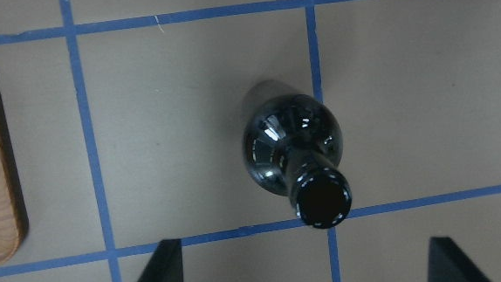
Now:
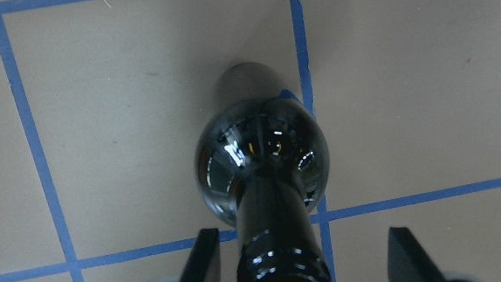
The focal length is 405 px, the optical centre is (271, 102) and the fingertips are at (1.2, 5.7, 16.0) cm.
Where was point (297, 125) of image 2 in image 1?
[320, 115]
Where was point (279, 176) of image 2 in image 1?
[309, 144]
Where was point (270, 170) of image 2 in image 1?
[301, 141]
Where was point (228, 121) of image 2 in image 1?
[266, 113]
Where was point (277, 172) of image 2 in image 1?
[306, 142]
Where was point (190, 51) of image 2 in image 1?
[225, 70]
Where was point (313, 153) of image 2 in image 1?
[332, 139]
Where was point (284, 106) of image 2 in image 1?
[310, 100]
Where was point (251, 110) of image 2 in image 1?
[284, 103]
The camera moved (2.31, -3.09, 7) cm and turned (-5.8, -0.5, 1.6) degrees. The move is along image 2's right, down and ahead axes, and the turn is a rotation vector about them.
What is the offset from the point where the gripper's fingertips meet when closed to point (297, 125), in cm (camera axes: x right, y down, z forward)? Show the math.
Match in image 1: (320, 115)
Lens distortion: small
With the camera's turn undone = (320, 115) rotated by (5.8, 0.5, -1.6) degrees = (323, 73)
Parallax in y = 73 − 125 = -52 px
Pixels from centre = 73 − 102 = -29 px
Depth = (focal length × move down − pixels from centre × move ahead) / parallax = (405 × (-3.09) − (-29) × 7) / (-52) = (-1251.45 − (-203)) / (-52) = -1048.45 / (-52) = 20.2 cm
Right of the camera = (x − centre x) × depth / focal length = (297 − 271) × 20.2 / 405 = 1.3 cm
Down from the camera = (y − centre y) × depth / focal length = (125 − 102) × 20.2 / 405 = 1.1 cm
From the fingertips = (right, down, depth) − fingertips = (1.3, 1.1, 20.2) − (1.2, 5.7, 16.0) = (0.1, -4.6, 4.2) cm
Between the fingers? no
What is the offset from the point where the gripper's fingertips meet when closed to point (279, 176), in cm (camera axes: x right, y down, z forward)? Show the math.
Match in image 1: (309, 144)
Lens distortion: small
With the camera's turn undone = (309, 144) rotated by (5.8, 0.5, -1.6) degrees = (313, 102)
Parallax in y = 102 − 176 = -74 px
Pixels from centre = 102 − 102 = 0 px
Depth = (focal length × move down − pixels from centre × move ahead) / parallax = (405 × (-3.09) − 0 × 7) / (-74) = (-1251.45 − 0) / (-74) = -1251.45 / (-74) = 16.9 cm
Right of the camera = (x − centre x) × depth / focal length = (279 − 271) × 16.9 / 405 = 0.3 cm
Down from the camera = (y − centre y) × depth / focal length = (176 − 102) × 16.9 / 405 = 3.1 cm
From the fingertips = (right, down, depth) − fingertips = (0.3, 3.1, 16.9) − (1.2, 5.7, 16.0) = (-0.9, -2.6, 0.9) cm
Between the fingers? no
